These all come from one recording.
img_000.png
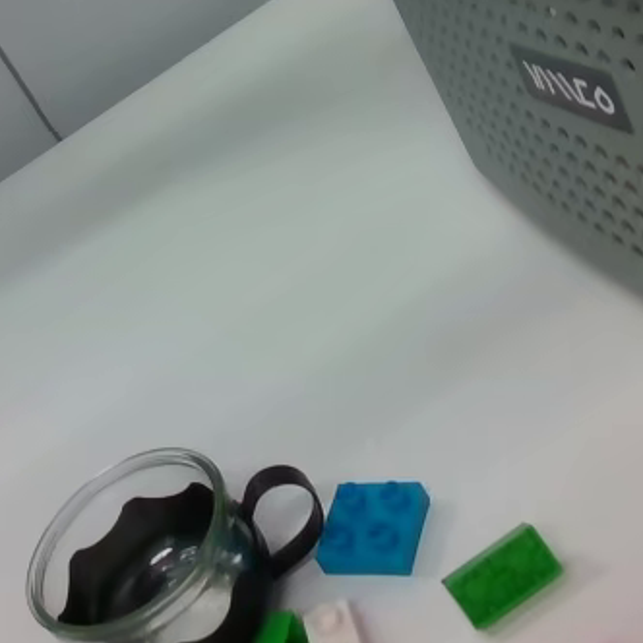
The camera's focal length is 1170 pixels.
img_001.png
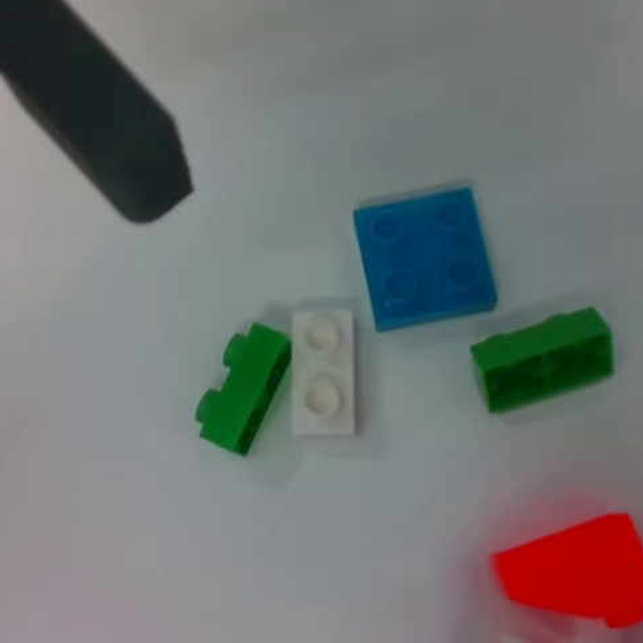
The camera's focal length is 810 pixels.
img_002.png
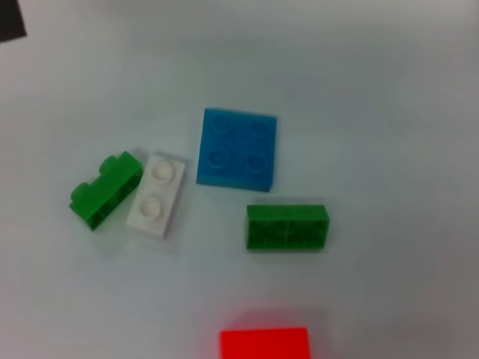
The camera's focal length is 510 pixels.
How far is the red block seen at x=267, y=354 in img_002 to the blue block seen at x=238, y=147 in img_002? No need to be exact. distance from the red block seen at x=267, y=354 in img_002 to the blue block seen at x=238, y=147 in img_002 is roughly 8cm
